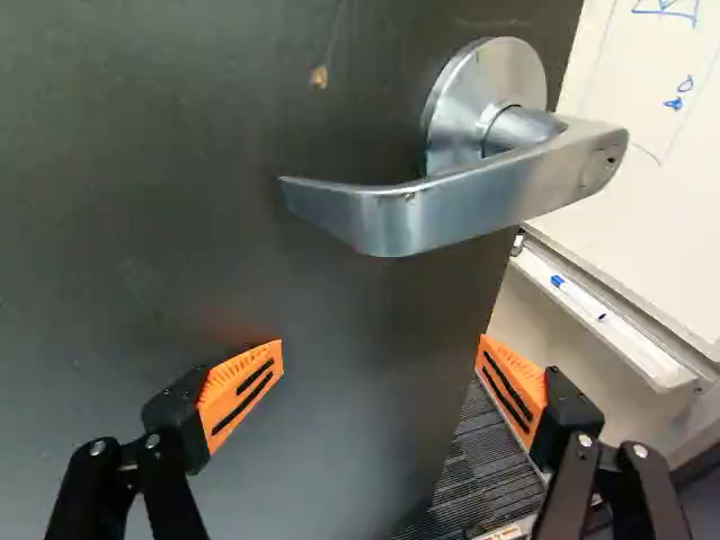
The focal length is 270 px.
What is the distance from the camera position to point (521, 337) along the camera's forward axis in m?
0.88

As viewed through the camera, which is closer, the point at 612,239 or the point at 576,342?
the point at 612,239

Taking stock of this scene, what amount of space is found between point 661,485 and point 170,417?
0.18 m

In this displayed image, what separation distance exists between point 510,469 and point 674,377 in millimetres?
670

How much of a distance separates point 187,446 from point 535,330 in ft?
3.08

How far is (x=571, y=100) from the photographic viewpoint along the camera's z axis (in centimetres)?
49.5

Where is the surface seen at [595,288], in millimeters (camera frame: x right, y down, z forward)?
(455, 35, 499)

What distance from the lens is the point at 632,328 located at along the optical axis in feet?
1.42

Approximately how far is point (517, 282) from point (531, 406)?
859mm

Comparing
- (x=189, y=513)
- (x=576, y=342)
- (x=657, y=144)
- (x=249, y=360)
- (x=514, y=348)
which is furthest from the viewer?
(x=514, y=348)

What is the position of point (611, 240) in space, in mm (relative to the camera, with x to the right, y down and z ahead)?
(454, -53, 468)

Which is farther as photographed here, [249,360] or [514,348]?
[514,348]

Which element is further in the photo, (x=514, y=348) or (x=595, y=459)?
(x=514, y=348)

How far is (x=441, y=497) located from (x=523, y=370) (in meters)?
0.91

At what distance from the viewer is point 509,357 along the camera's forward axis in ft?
0.47

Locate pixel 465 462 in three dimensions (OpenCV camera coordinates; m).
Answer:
(0.346, 0.632, 0.838)

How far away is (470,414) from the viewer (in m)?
0.95

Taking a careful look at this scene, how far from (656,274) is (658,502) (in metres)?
0.51

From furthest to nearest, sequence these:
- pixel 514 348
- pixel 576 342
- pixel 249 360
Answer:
pixel 514 348 → pixel 576 342 → pixel 249 360

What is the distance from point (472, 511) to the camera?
2.414 feet

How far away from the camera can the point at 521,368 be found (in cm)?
13.6

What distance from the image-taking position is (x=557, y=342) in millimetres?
735

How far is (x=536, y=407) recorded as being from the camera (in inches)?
4.47
